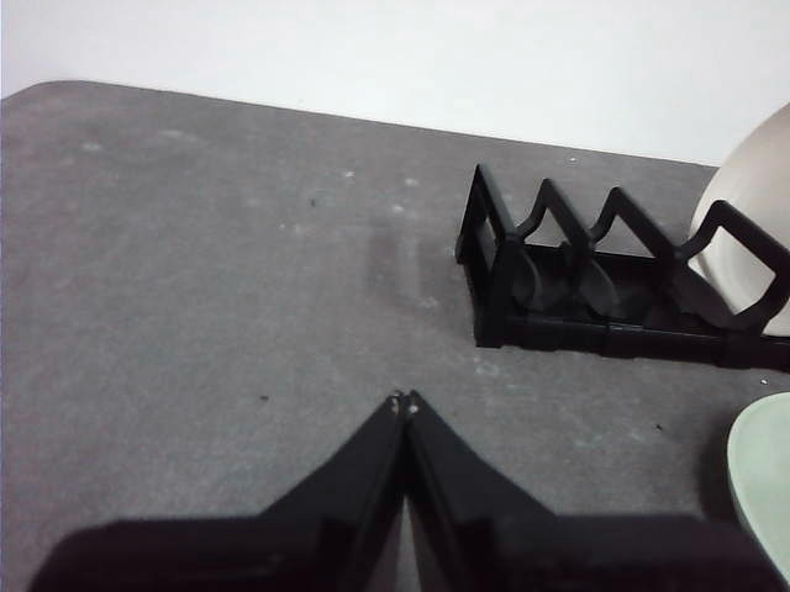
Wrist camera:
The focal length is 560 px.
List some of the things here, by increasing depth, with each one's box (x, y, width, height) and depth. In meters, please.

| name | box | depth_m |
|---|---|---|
| white plate | [727, 392, 63, 191] | 0.291 |
| black dish rack | [455, 165, 335, 206] | 0.405 |
| white plate | [690, 104, 100, 231] | 0.446 |

